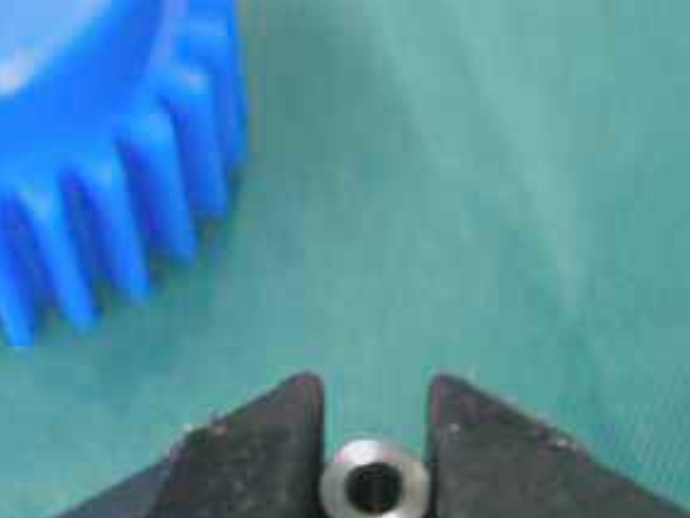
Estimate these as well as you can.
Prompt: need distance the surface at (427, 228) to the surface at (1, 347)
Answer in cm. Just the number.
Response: 6.7

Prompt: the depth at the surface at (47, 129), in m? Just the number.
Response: 0.214

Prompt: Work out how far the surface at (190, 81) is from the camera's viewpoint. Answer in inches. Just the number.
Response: 8.8

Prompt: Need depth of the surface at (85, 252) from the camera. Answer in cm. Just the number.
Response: 23.0

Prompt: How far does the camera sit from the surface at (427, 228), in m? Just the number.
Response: 0.244

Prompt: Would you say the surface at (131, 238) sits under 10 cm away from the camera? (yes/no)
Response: No

